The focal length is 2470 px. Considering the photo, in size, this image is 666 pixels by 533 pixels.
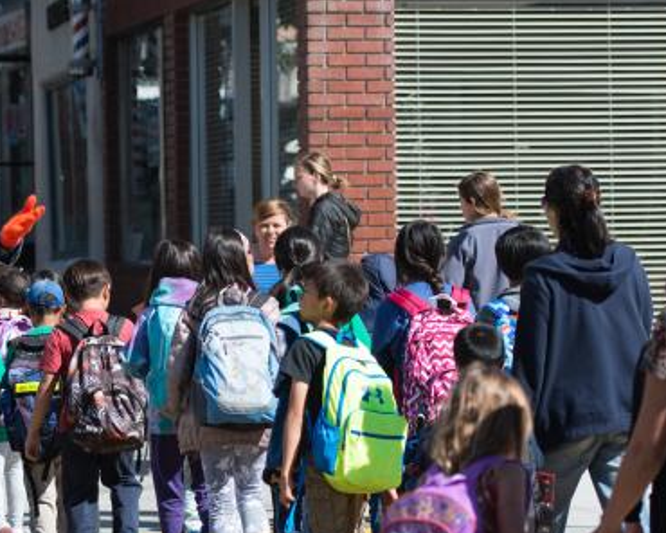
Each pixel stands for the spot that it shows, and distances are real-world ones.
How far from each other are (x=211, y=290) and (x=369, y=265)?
154 cm

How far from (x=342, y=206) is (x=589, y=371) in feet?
13.9

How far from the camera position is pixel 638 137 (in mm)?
17608

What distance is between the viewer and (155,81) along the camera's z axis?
23.3 m

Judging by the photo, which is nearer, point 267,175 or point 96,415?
point 96,415

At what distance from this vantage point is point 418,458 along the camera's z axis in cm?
949

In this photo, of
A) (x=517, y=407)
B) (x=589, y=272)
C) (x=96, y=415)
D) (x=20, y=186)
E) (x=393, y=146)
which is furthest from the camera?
(x=20, y=186)

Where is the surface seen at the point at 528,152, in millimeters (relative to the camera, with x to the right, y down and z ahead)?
(1379, -806, 17530)

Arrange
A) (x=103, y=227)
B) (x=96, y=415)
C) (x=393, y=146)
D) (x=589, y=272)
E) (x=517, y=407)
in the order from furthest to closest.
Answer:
(x=103, y=227)
(x=393, y=146)
(x=96, y=415)
(x=589, y=272)
(x=517, y=407)

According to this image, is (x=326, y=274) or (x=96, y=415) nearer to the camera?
(x=326, y=274)

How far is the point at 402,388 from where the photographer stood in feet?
32.8

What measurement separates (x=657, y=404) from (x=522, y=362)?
286 cm

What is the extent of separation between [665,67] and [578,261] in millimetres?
8930

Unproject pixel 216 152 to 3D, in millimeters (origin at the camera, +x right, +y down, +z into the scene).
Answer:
(-992, -976, 21100)

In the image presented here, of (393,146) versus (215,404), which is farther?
(393,146)

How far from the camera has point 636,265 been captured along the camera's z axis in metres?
9.01

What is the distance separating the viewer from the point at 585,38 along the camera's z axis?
17514 mm

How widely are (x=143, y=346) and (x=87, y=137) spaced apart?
1559cm

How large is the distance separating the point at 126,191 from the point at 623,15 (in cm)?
873

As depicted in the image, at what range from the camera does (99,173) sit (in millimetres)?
25540

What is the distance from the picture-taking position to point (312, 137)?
55.5ft

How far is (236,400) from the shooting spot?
10259mm

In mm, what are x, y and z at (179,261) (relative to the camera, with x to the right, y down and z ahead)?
(-699, -21, 11188)
